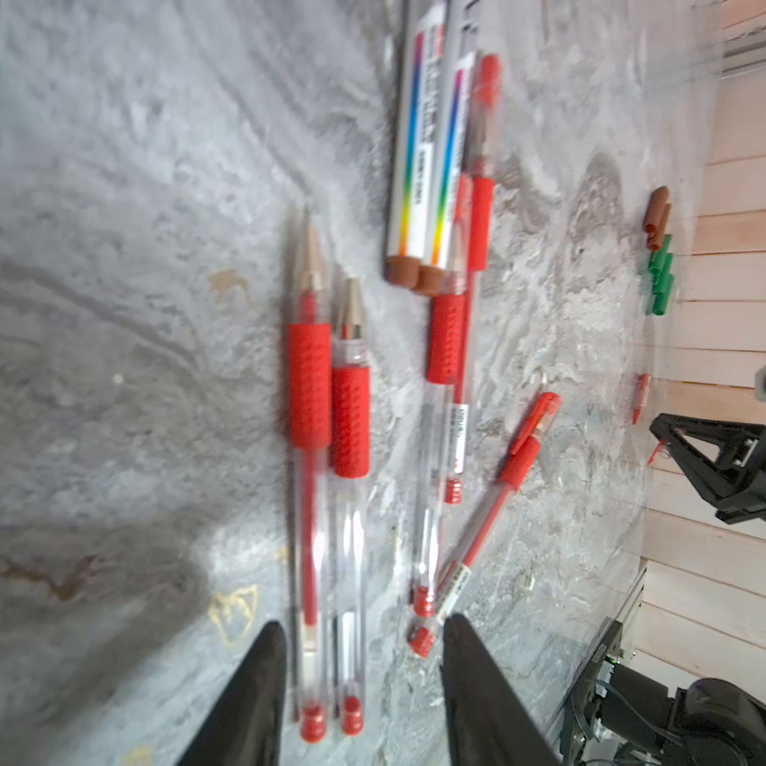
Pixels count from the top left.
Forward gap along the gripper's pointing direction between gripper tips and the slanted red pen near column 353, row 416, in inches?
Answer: Approx. 1.5in.
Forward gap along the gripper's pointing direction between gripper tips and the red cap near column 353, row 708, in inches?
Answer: Approx. 0.7in.
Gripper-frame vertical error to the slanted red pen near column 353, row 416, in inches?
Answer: Up by 1.2in.
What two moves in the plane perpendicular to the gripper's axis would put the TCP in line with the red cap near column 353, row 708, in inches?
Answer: Left by 0.2in / down by 2.3in.
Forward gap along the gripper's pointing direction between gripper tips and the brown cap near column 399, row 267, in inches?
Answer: Approx. 2.5in.
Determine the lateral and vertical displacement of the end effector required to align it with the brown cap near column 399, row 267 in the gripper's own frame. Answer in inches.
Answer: Right by 0.4in / up by 2.4in.
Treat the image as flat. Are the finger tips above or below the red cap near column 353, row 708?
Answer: Above.
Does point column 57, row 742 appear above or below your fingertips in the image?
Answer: Below.
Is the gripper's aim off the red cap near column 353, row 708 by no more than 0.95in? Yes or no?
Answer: no
